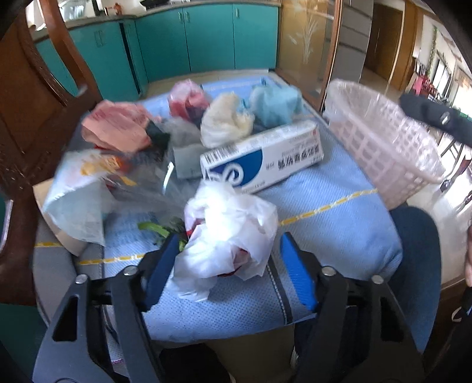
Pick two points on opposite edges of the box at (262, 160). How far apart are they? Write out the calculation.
True size ≈ 5.5 cm
Opposite edges: (254, 135), (271, 184)
Size in the image = √((271 - 254)² + (184 - 135)²) = 52 px
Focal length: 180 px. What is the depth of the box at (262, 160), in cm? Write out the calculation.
Distance from the camera = focal length · true size / size in the image = 180 · 5.5 / 52 = 19.0 cm
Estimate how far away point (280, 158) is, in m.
0.182
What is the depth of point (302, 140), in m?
0.183
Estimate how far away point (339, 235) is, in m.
0.154
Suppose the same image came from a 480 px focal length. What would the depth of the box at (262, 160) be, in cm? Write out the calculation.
Distance from the camera = focal length · true size / size in the image = 480 · 5.5 / 52 = 50.8 cm
